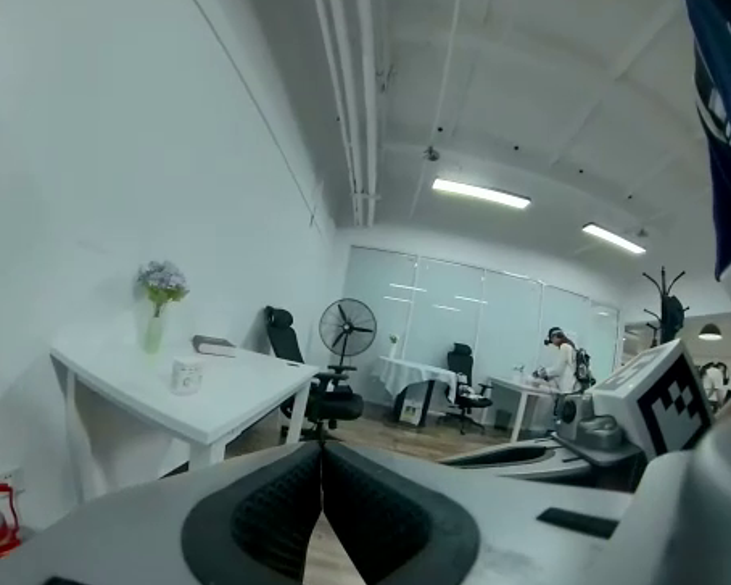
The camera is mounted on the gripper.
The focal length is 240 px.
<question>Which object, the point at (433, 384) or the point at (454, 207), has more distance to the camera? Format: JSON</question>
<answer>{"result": "point at (454, 207)"}</answer>
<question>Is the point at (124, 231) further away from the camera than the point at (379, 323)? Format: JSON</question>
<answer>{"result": false}</answer>
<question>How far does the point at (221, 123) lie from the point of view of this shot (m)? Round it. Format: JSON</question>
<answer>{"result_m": 1.0}</answer>
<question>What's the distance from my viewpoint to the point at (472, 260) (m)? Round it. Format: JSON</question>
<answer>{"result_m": 4.1}</answer>
